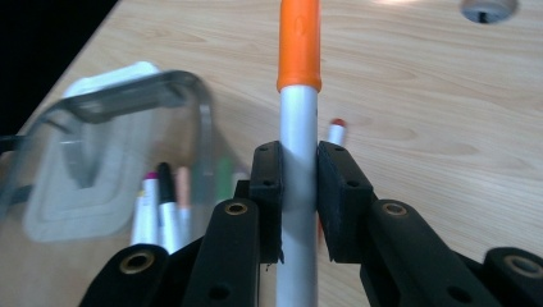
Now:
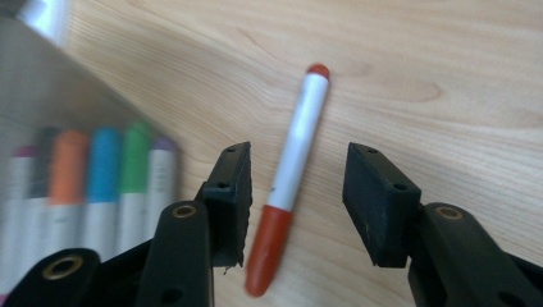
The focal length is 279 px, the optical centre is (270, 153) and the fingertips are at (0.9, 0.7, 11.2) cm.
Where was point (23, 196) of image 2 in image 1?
[154, 203]
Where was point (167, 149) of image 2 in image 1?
[243, 172]
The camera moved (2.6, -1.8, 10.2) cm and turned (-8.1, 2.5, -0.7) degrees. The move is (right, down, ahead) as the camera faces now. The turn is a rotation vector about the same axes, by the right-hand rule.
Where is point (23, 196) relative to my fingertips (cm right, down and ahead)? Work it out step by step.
Same point in image 1: (154, 203)
Lens distortion: small
Without the rotation = (154, 203) rotated by (8.1, -2.5, 0.7) degrees = (141, 162)
Disparity in x = 141 - 23 = 118 px
Pixels from centre = 141 - 270 = -129 px
Depth = (focal length × move right - pixels from centre × move ahead) / disparity = (279 × 2.6 - (-129) × 10.2) / 118 = (725.4 - (-1315.8)) / 118 = 2041.2 / 118 = 17.3 cm
Right of the camera ≈ -15.5 cm
Down from the camera ≈ 2.7 cm
Offset = (right, down, depth) - fingertips = (-15.5, 2.7, 17.3) - (0.9, 0.7, 11.2) = (-16.4, 2.0, 6.1) cm
Would closing now pinch that exact spot? no
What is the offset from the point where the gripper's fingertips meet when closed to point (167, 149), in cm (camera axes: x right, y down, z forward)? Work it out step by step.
Same point in image 1: (243, 172)
Lens distortion: small
Without the rotation = (243, 172) rotated by (8.1, -2.5, 0.7) degrees = (231, 132)
Disparity in x = 231 - 167 = 64 px
Pixels from centre = 231 - 270 = -39 px
Depth = (focal length × move right - pixels from centre × move ahead) / disparity = (279 × 2.6 - (-39) × 10.2) / 64 = (725.4 - (-397.8)) / 64 = 1123.2 / 64 = 17.6 cm
Right of the camera = (x - centre x) × depth / focal length = (167 - 270) × 17.6 / 279 = -6.5 cm
Down from the camera = (y - centre y) × depth / focal length = (149 - 153) × 17.6 / 279 = -0.3 cm
Offset = (right, down, depth) - fingertips = (-6.5, -0.3, 17.6) - (0.9, 0.7, 11.2) = (-7.4, -1.0, 6.4) cm
Would closing now pinch that exact spot? no
